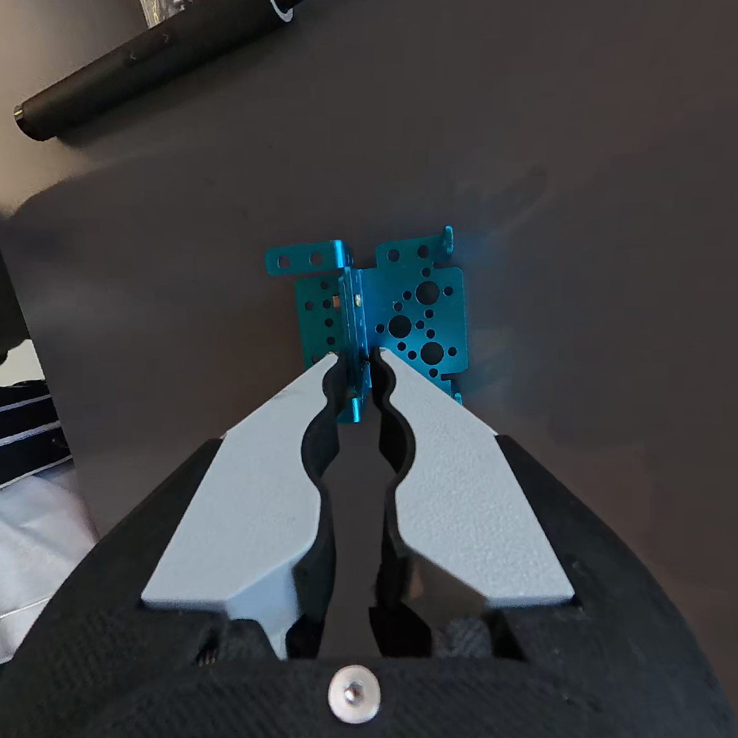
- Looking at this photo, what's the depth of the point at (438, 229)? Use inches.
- 6.0in
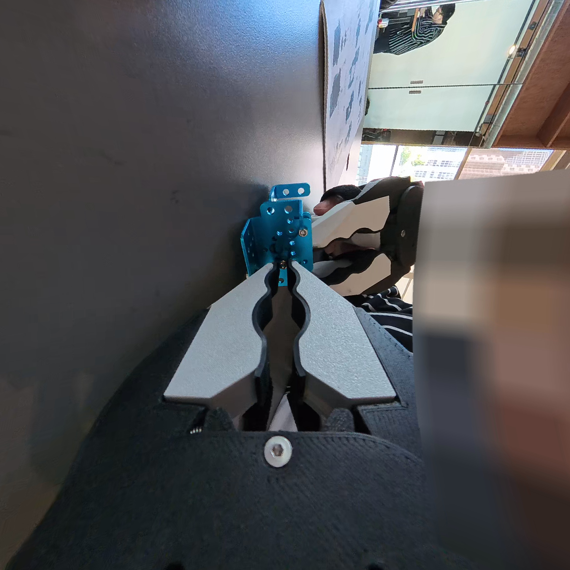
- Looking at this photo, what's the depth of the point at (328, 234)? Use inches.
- 6.5in
